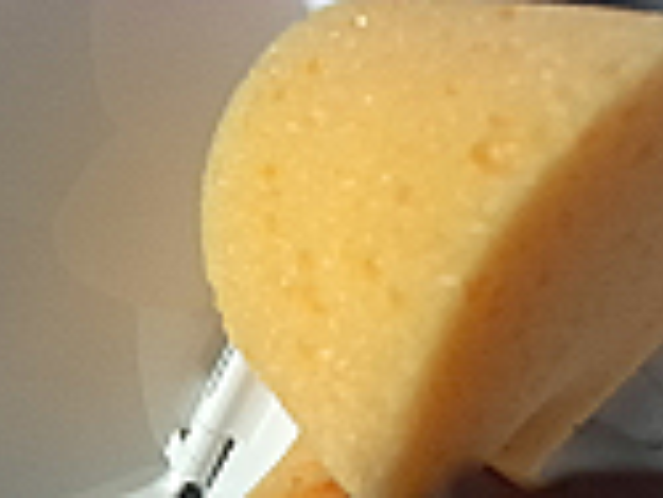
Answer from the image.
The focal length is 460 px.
(1) Farther one, the surface at (161, 362) or the surface at (39, 294)?
Solution: The surface at (161, 362)
(2) Please tell me the depth of the surface at (124, 389) as seen from the camera.
Solution: ~25.1 centimeters
(3) What depth would a depth sensor at the camera report for the surface at (87, 288)?
Solution: ~21.5 centimeters
(4) Say whether the surface at (34, 241) is located less than 8 centimeters from the camera that shot this.
Solution: No
(5) Depth to the surface at (193, 463), please.
Solution: ~27.8 centimeters
(6) please estimate depth for the surface at (34, 373)
Solution: ~22.2 centimeters
